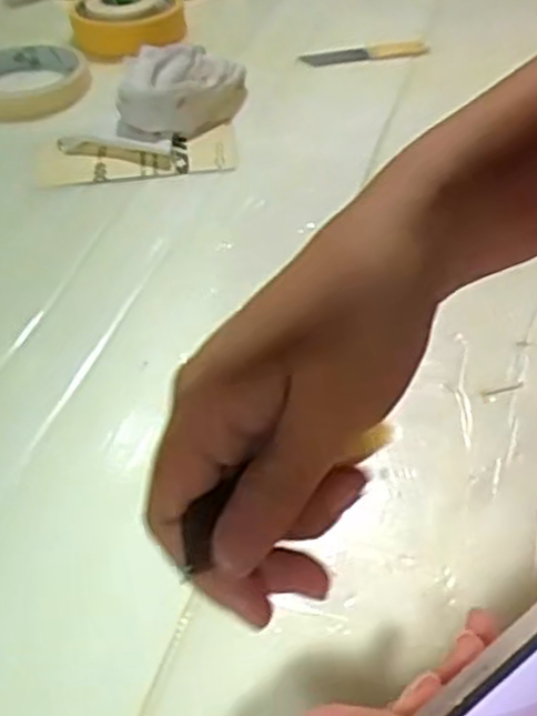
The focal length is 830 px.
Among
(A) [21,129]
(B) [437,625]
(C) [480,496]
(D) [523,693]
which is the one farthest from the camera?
(A) [21,129]

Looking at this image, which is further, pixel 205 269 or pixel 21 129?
pixel 21 129

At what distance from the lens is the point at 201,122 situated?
57.2 centimetres

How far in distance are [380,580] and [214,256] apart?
22.3 cm

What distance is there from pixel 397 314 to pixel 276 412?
4.3 centimetres

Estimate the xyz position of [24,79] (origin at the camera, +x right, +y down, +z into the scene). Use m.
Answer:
(-0.183, -0.210, 0.654)

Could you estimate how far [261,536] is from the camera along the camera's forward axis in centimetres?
23.5

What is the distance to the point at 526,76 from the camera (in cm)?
26.9

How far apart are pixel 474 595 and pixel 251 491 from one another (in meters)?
0.123

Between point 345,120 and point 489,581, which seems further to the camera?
point 345,120

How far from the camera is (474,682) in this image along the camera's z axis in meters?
0.200

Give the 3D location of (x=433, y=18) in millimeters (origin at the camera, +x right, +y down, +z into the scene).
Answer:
(142, -291, 715)

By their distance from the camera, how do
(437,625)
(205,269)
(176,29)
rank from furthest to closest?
(176,29) > (205,269) > (437,625)

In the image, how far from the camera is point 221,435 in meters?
0.229

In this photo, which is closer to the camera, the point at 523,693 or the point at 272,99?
the point at 523,693

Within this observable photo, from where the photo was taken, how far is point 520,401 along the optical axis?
37.9 centimetres

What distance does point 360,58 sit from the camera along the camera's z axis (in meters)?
0.629

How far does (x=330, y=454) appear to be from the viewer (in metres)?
0.237

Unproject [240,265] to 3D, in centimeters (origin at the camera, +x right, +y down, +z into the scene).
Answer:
(-1.5, -5.1, 46.4)

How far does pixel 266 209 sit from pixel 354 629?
0.276 metres

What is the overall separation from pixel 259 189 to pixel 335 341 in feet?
1.015

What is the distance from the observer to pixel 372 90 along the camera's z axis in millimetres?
612

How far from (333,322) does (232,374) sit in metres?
0.031
